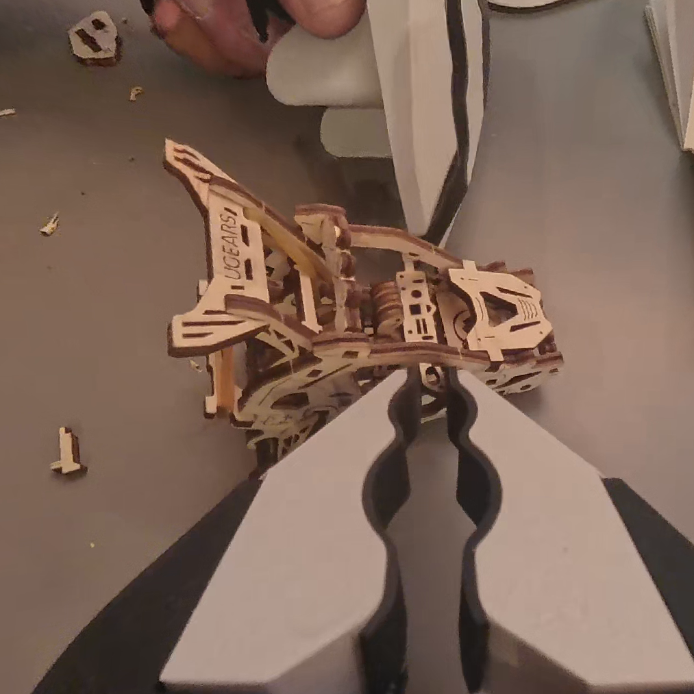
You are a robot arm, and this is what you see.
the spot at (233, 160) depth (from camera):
24.4 cm
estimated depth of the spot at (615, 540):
7.4 cm
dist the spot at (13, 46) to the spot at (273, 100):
12.4 cm
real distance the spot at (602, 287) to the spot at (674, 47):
11.8 cm
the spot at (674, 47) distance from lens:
22.9 cm
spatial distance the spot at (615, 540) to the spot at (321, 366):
8.3 cm
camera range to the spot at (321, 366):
13.9 cm
